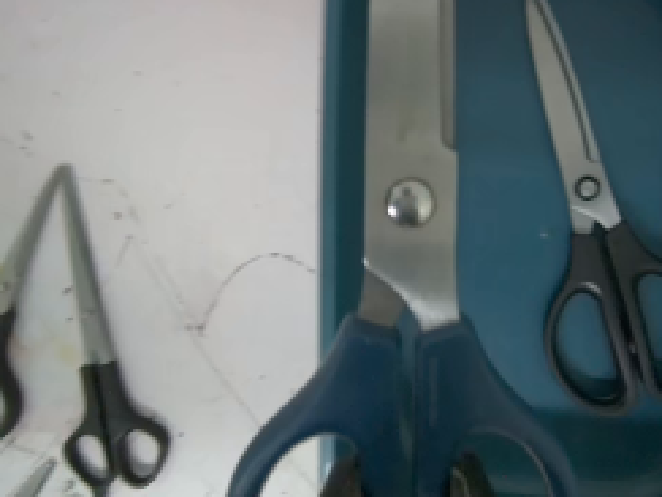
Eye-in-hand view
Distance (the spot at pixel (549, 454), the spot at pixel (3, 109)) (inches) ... 11.0
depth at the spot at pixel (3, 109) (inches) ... 10.1
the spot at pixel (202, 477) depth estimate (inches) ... 10.3
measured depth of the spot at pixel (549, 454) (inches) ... 3.3
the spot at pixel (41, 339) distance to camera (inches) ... 10.7
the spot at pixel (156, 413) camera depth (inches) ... 10.3
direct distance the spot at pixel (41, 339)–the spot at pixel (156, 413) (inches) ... 2.7
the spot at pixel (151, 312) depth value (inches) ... 10.0
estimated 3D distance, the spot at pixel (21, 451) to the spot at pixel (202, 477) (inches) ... 4.0
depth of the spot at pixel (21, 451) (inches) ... 11.3
